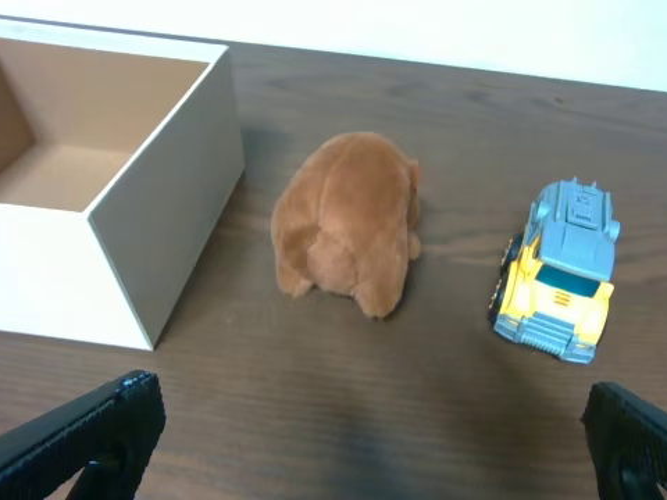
<question>What depth does the camera see the surface at (510, 42) at? Tell me briefly.</question>
<answer>0.524 metres.</answer>
<question>Tell me how far into the scene the surface at (642, 449) sits, measured from the camera. Tell me briefly.</question>
<answer>0.073 metres from the camera.</answer>
<question>depth of the surface at (182, 139)
Tell me briefly.</question>
<answer>Maybe 0.262 metres.</answer>
<question>is the surface at (569, 131) closer than 0.2 metres to the camera
Yes or no?</question>
<answer>No</answer>
